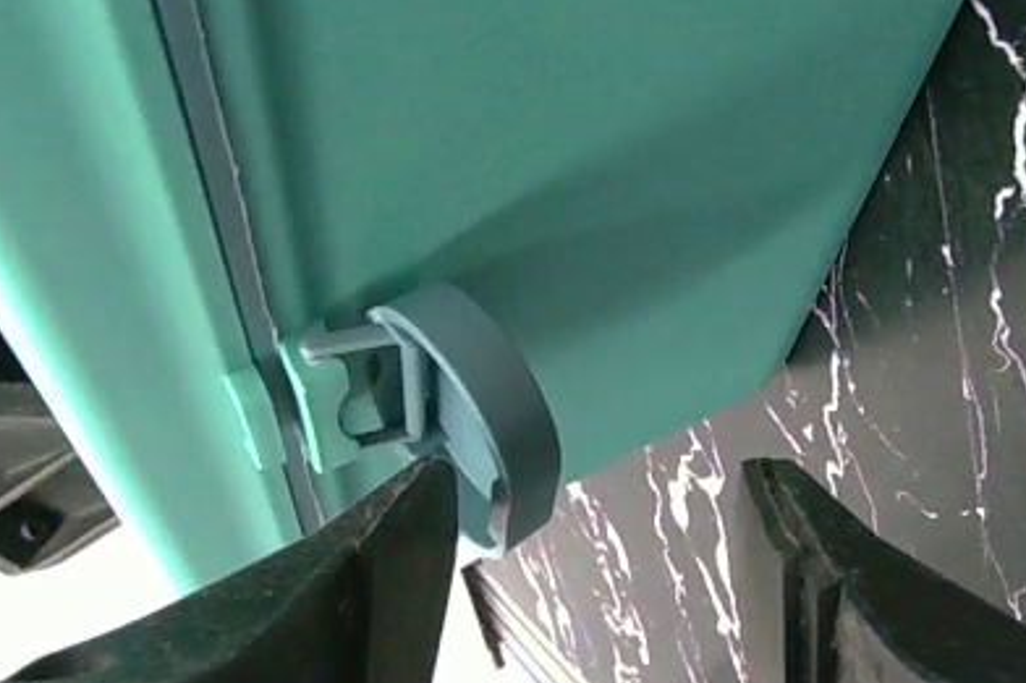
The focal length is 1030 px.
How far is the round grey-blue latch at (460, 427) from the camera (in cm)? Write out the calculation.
Physical size ≈ 3.8 cm
Opposite edges: (378, 306), (532, 531)
Apparent size = √((532 − 378)² + (531 − 306)²) = 273 px
Depth = focal length × physical size ÷ apparent size = 1030 × 3.8 ÷ 273 = 14.3 cm
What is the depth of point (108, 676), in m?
0.07
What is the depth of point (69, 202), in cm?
11.1
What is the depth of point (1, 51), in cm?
9.5
